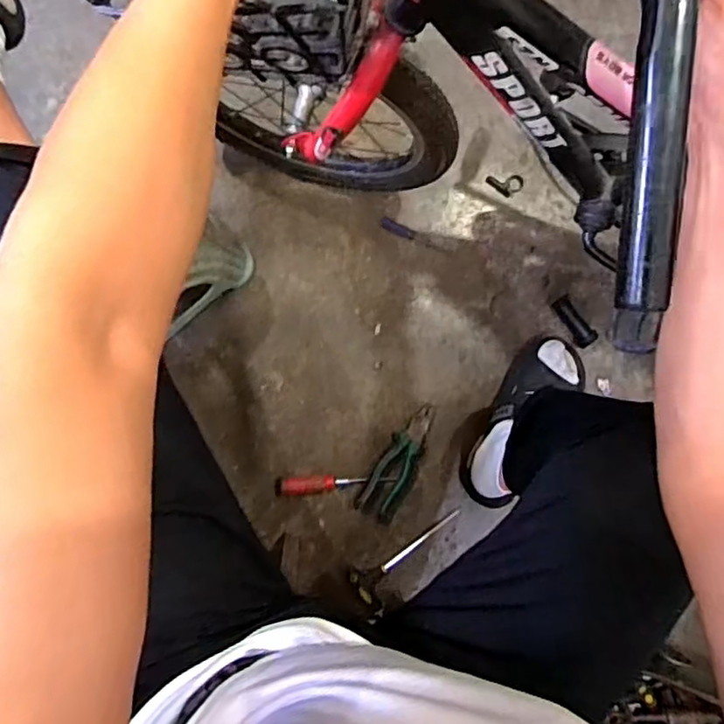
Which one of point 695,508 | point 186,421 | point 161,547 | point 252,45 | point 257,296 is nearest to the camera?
point 695,508

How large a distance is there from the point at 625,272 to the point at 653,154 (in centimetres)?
4.8

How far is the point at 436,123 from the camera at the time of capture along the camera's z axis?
0.670 m

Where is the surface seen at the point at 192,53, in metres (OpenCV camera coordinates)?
(-0.086, -0.156, 0.309)

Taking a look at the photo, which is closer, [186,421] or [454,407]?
[186,421]

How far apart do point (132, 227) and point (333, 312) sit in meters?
0.662

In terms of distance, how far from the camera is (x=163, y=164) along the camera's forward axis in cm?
29.4

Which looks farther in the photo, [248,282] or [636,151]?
[248,282]

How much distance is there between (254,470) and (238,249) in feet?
1.122

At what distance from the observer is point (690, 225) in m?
0.402

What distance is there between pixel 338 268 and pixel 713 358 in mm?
648

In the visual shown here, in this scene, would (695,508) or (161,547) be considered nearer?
(695,508)

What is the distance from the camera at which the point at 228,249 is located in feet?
2.822

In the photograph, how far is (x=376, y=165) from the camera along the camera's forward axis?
872 millimetres

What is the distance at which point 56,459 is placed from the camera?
23.8 centimetres

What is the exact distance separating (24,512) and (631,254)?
25.8 cm

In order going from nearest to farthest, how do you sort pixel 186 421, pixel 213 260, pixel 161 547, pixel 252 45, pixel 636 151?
pixel 636 151 → pixel 252 45 → pixel 161 547 → pixel 186 421 → pixel 213 260

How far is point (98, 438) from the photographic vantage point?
24.7 centimetres

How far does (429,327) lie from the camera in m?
0.954

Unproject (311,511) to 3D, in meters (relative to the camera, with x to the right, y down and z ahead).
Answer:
(-0.078, 0.233, 0.948)

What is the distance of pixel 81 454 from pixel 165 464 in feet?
1.303

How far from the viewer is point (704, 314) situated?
386 millimetres

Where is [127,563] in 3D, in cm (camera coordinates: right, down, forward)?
(-9.1, 7.8, 23.6)
